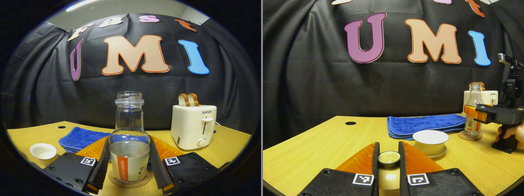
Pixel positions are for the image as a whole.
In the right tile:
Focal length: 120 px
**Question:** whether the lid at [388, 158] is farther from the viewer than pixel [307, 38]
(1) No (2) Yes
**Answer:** (1)

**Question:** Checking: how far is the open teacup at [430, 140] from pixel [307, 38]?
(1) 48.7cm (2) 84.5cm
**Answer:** (2)

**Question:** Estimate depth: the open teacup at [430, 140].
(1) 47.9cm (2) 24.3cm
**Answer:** (2)

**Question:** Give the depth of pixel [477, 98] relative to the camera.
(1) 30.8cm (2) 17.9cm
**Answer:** (1)

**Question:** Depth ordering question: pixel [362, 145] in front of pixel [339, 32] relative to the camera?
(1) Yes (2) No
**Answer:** (1)

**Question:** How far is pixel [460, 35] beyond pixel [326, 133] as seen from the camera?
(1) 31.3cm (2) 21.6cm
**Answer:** (2)

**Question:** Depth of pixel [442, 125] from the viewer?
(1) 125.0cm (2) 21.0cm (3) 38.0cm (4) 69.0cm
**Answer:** (3)

